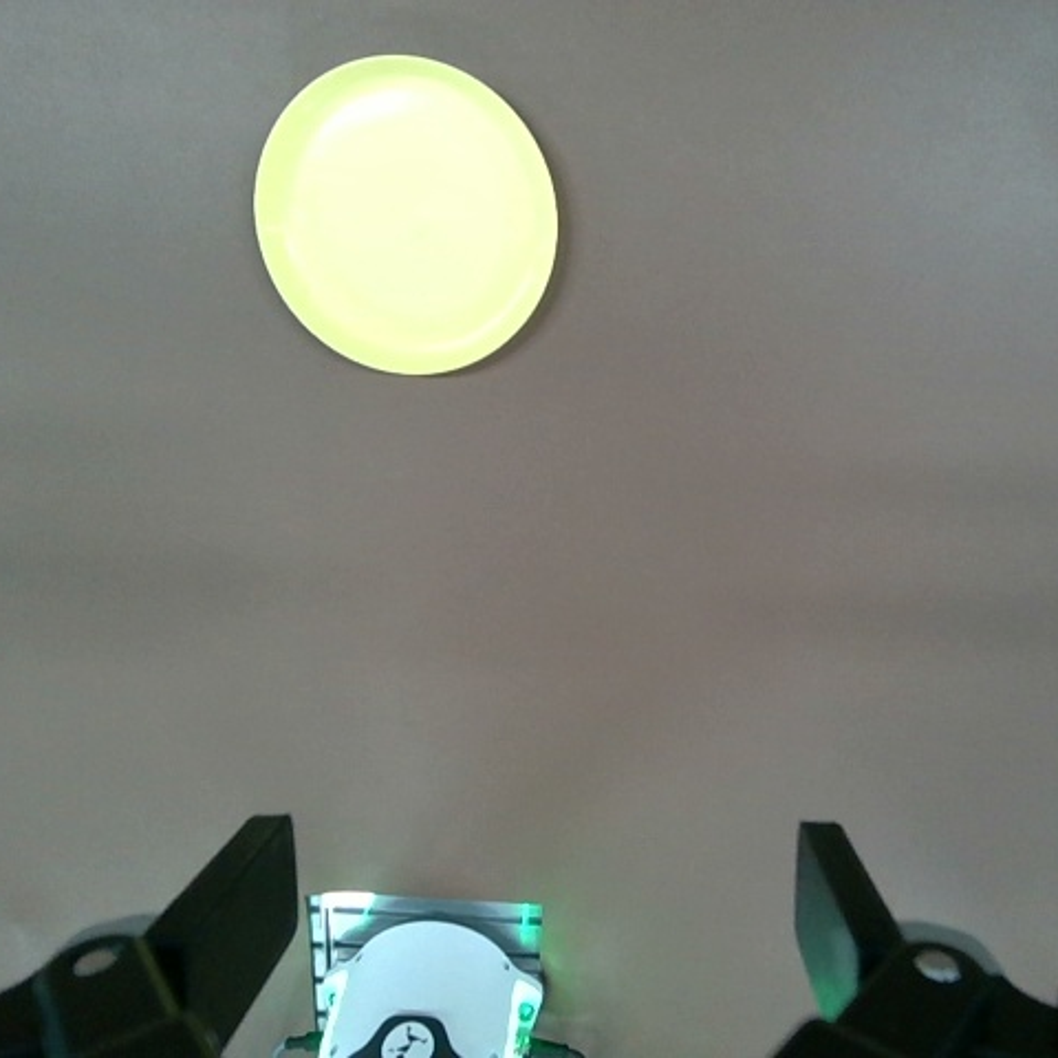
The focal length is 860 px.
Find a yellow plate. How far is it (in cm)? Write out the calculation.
Position in the image: (402, 188)
Edge pixels: (292, 101), (518, 327)
Apparent span = √((518 − 292)² + (327 − 101)²) = 320 px
True span ≈ 18.6 cm
Depth = focal length × true span / apparent span = 860 × 18.6 / 320 = 50.0 cm
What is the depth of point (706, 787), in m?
0.68
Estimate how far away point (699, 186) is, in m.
0.53
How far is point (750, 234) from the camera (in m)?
0.54
